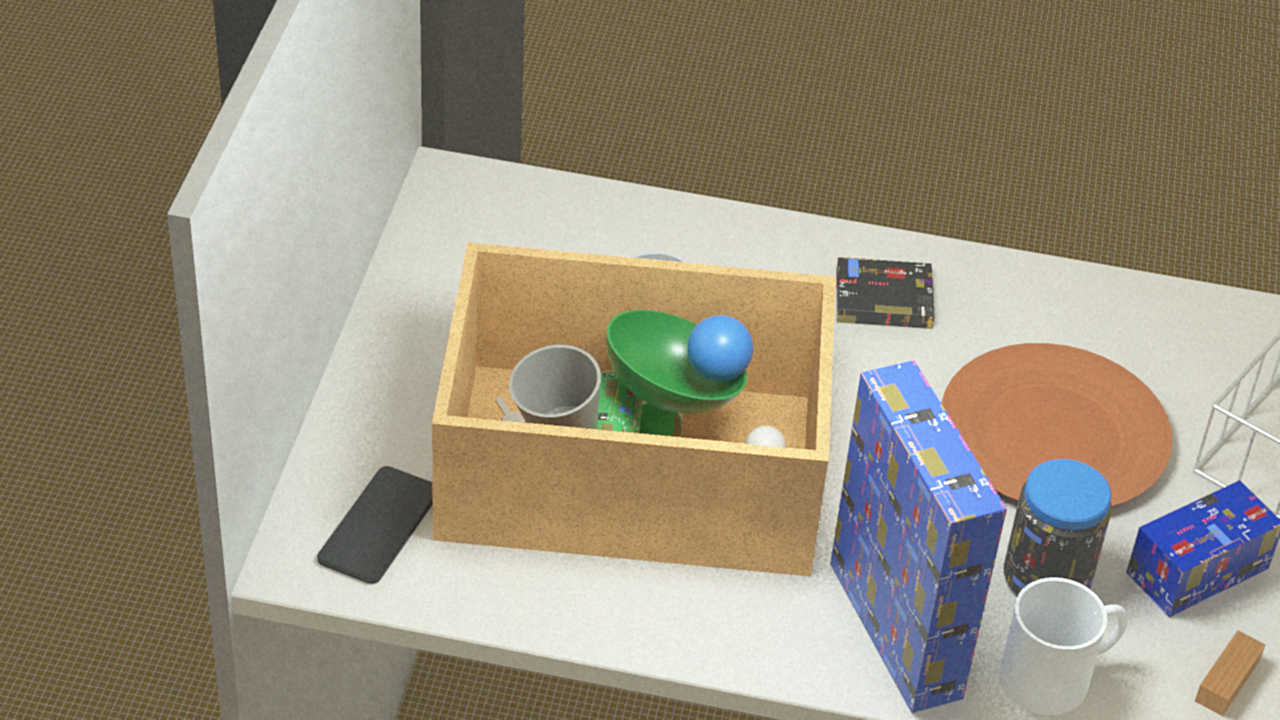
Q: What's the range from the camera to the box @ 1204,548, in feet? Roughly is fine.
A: 8 feet
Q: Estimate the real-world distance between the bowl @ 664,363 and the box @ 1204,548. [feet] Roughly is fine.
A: 2 feet
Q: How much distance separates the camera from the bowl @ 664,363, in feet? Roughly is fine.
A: 9 feet
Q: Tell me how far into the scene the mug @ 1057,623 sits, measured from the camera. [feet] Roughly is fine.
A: 8 feet
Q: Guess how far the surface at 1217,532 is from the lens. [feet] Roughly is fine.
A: 8 feet
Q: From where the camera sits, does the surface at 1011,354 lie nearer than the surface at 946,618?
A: No
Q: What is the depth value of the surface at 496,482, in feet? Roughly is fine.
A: 8 feet
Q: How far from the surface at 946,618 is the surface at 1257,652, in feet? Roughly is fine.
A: 1 foot
